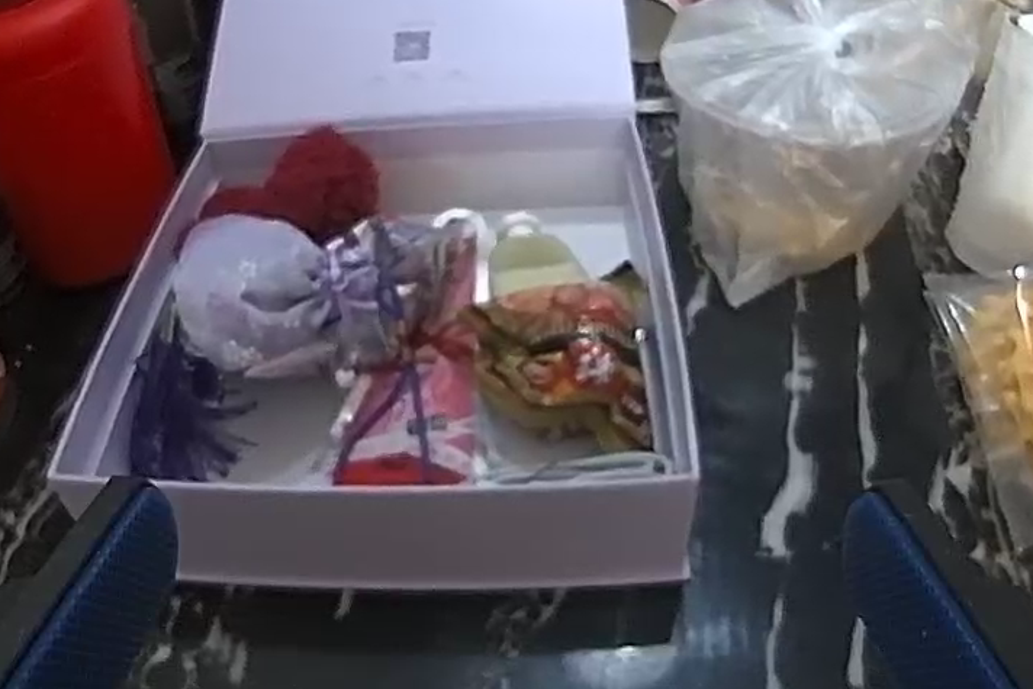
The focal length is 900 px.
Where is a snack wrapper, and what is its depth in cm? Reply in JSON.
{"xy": [566, 357], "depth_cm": 32.1}
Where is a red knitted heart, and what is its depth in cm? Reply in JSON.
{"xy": [312, 168], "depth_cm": 39.7}
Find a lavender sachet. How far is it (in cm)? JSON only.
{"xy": [254, 292], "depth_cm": 31.2}
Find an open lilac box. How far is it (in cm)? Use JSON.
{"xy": [428, 538], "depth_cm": 28.1}
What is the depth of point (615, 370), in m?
0.316
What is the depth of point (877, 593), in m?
0.100
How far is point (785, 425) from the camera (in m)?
0.348
